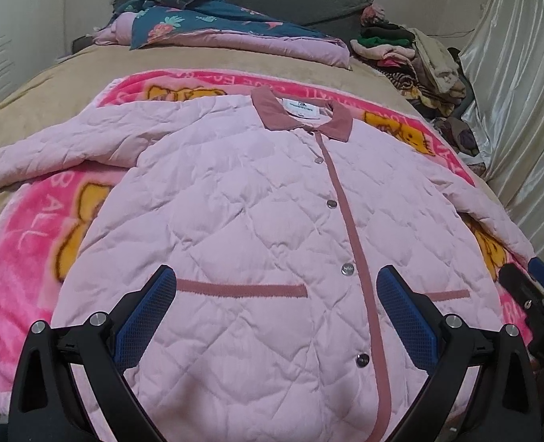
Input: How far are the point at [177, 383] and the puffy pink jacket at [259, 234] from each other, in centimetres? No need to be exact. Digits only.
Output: 17
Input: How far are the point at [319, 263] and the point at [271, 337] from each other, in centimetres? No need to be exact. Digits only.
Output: 9
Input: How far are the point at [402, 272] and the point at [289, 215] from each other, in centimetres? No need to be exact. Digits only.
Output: 15
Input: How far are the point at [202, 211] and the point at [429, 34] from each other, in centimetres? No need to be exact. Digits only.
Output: 272
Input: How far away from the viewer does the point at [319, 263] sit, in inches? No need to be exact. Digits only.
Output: 10
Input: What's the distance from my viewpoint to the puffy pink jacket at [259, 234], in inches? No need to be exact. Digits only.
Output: 10
